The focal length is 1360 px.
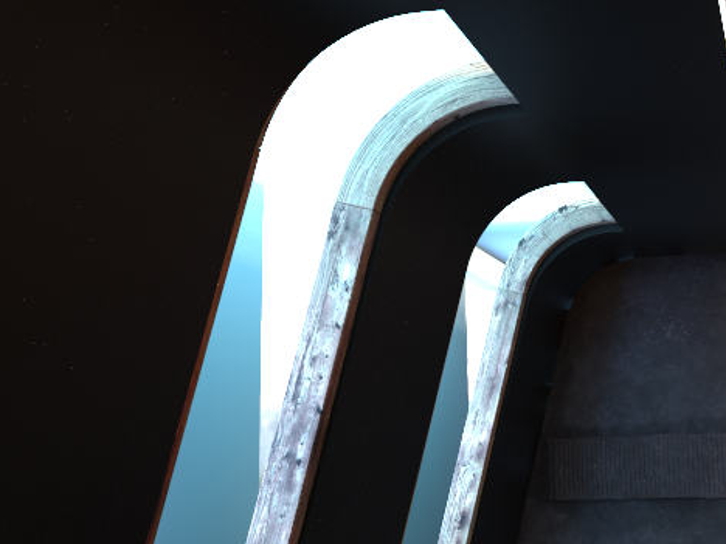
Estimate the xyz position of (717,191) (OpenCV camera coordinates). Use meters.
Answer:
(1.99, -0.44, 7.52)

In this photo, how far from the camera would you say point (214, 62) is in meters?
4.02

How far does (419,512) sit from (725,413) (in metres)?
2.44

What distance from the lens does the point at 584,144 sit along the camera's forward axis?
20.8 feet

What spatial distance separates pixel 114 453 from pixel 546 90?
89.6 inches

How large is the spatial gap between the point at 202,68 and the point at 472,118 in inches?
81.6

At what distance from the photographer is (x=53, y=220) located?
3494 millimetres

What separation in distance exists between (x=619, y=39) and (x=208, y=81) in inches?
59.5

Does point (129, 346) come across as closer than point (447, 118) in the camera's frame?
Yes

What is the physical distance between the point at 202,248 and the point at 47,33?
1.18m

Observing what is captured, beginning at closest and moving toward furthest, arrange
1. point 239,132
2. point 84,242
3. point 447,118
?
1. point 84,242
2. point 239,132
3. point 447,118

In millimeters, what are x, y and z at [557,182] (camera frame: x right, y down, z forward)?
(1035, -474, 7200)

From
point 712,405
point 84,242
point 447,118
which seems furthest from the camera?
point 712,405

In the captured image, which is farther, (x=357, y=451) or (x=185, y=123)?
(x=357, y=451)

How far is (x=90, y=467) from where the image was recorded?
398 centimetres

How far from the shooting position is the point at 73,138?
348 cm

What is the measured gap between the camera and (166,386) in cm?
430

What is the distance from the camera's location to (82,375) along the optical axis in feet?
12.5

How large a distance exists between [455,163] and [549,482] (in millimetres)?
4743

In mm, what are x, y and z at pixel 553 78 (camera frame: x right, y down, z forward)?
(731, -743, 5173)

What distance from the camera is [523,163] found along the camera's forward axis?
21.9 ft

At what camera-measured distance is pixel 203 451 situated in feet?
22.9

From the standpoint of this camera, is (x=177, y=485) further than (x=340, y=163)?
No
